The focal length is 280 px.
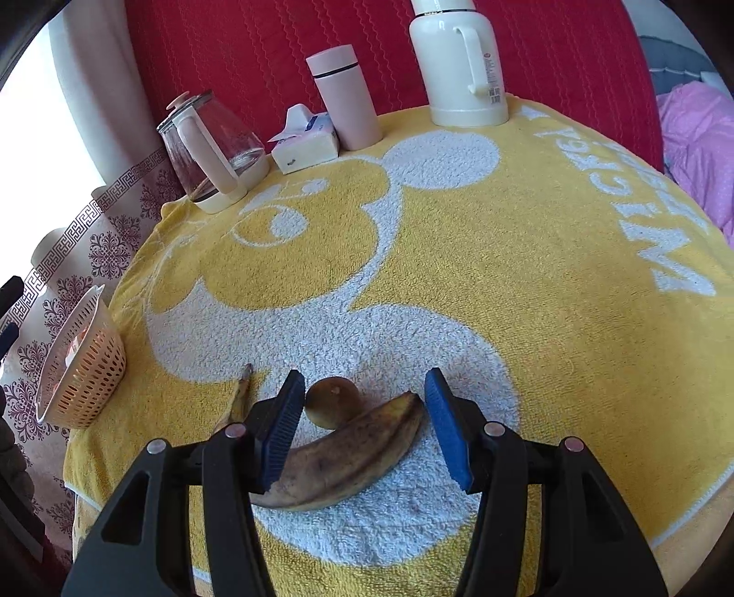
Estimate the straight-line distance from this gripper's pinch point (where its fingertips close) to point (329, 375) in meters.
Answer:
0.03

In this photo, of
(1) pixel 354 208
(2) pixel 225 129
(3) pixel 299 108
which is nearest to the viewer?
(1) pixel 354 208

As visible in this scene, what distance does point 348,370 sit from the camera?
0.15 meters

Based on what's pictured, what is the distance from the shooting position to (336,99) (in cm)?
30.6

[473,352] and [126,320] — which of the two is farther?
[126,320]

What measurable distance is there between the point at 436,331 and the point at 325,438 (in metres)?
0.08

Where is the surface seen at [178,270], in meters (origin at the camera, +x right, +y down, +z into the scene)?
(-0.241, -0.040, 0.304)

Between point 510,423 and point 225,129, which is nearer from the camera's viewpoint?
point 510,423

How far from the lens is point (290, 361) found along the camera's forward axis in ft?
0.55

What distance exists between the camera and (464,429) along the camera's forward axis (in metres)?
0.08

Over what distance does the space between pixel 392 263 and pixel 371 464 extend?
13.3 cm

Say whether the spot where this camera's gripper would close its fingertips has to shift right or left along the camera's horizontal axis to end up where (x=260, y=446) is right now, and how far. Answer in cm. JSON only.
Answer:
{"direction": "left", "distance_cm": 3.2}

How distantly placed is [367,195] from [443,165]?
0.09 m

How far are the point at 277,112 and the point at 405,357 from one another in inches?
31.43

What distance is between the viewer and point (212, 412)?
0.525 ft

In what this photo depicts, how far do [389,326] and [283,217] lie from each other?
0.19m

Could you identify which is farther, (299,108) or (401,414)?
(299,108)

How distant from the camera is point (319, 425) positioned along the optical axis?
124 mm

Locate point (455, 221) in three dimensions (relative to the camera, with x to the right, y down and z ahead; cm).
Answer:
(6.8, -6.1, 20.2)

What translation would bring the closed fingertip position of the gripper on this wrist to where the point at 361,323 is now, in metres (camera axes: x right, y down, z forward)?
(-0.004, -0.023, 0.040)

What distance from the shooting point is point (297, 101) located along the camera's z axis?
24.32 inches

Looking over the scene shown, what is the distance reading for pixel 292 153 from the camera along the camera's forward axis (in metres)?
0.36

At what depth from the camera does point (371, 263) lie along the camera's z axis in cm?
20.0

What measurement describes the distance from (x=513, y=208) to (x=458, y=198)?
48mm

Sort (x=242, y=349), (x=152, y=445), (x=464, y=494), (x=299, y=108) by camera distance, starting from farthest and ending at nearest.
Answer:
(x=299, y=108)
(x=242, y=349)
(x=464, y=494)
(x=152, y=445)

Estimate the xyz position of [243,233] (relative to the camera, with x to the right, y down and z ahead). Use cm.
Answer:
(-13.6, -7.6, 28.9)

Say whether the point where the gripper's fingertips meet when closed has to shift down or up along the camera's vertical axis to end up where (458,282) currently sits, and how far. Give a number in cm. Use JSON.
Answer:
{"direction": "up", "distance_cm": 4.8}
